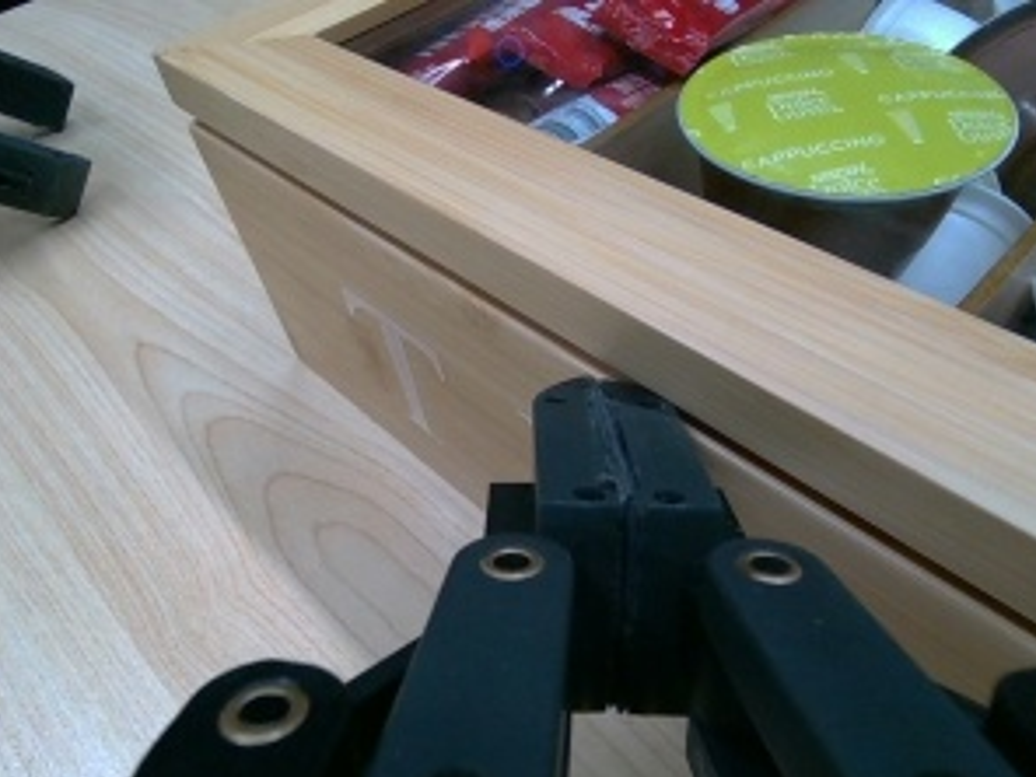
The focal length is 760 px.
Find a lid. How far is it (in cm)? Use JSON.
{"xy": [859, 117], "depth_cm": 12.0}
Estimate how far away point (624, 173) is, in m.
0.109
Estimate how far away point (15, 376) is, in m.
0.228
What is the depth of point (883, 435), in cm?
7.6
